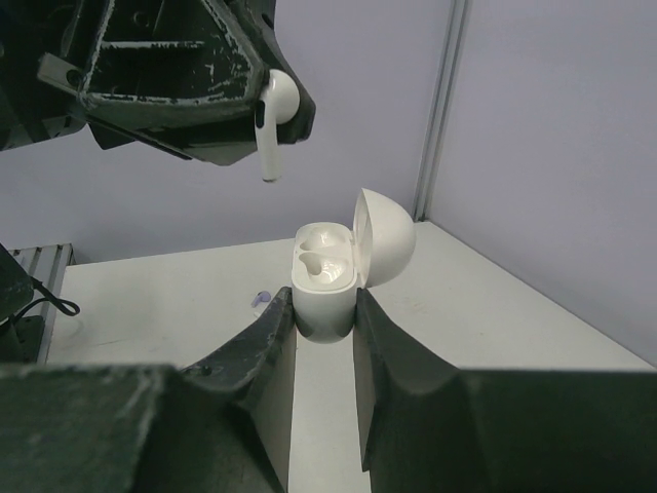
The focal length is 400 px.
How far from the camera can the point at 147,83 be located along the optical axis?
14.8 cm

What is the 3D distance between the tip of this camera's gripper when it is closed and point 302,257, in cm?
2.4

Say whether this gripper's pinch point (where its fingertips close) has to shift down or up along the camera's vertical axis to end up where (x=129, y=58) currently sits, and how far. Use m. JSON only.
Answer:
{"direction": "up", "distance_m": 0.089}

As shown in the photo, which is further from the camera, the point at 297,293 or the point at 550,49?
the point at 550,49

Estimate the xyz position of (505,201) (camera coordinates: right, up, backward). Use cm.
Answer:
(32.4, 8.8, -73.6)

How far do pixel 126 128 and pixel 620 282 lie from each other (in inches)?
25.87

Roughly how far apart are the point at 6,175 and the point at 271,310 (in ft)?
2.228

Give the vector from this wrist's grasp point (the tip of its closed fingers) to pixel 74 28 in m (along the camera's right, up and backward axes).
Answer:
(-0.098, 0.103, -0.004)

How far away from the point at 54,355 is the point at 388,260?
477mm

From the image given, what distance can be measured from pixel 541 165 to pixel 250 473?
719mm

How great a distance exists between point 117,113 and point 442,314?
521 millimetres

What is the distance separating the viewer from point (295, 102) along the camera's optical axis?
0.119 meters

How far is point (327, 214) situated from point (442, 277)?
29.7cm

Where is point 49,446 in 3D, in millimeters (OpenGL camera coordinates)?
(-21, -15, -30)

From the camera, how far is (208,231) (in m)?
0.770

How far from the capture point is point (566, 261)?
2.114 ft

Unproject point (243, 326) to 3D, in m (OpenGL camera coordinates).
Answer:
(-0.113, -0.100, -0.522)

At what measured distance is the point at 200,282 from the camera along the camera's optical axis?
601 mm

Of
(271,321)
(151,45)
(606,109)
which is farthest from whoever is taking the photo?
(606,109)

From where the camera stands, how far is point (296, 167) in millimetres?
784

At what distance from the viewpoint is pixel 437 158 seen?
0.885 meters

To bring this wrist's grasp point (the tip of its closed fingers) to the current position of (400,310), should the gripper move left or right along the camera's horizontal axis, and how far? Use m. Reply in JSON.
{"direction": "right", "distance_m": 0.105}

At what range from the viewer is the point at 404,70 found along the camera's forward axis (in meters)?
0.783

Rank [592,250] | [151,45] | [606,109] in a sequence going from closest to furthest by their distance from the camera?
[151,45]
[606,109]
[592,250]

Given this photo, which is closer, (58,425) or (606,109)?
(58,425)

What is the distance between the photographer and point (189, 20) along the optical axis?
0.452 ft

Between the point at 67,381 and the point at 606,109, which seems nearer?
the point at 67,381
